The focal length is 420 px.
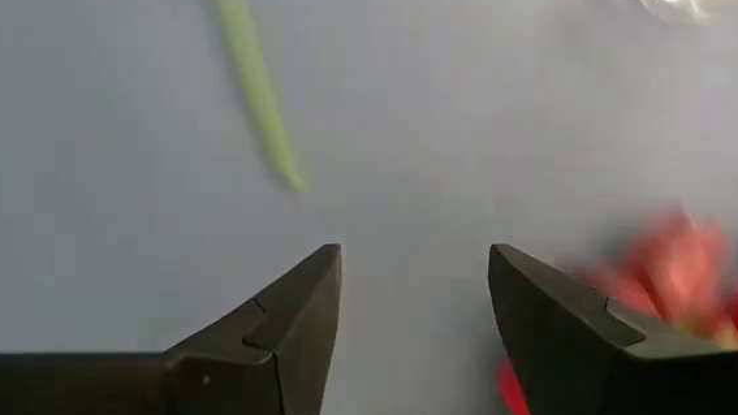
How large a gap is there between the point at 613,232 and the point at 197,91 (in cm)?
19.1

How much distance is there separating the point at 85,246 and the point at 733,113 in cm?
30.5

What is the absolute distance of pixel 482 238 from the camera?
0.588 feet

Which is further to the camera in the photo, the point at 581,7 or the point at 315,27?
the point at 581,7

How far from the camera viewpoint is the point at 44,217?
0.16 meters

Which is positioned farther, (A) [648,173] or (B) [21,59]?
(A) [648,173]

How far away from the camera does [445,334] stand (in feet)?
0.56

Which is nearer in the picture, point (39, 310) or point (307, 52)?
point (39, 310)

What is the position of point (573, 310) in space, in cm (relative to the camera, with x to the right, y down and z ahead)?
(3.4, 1.7, 7.0)

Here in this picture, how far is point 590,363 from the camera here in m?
0.07

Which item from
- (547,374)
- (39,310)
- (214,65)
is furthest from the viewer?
(214,65)

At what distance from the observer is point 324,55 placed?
184 mm

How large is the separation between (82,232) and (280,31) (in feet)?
0.36

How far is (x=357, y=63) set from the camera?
0.608ft

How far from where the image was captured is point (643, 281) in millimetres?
166

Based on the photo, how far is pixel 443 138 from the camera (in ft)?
0.61

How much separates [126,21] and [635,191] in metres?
0.24

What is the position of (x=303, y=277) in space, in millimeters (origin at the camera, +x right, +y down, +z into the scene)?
(-13, 14, 84)

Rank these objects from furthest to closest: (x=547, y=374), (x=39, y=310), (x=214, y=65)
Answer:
(x=214, y=65), (x=39, y=310), (x=547, y=374)

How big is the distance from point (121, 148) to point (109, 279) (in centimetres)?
4.9

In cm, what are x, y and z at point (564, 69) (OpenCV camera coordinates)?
(9.5, -6.7, 20.0)

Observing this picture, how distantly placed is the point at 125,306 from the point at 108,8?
0.12 metres

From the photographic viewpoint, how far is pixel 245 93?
176 millimetres
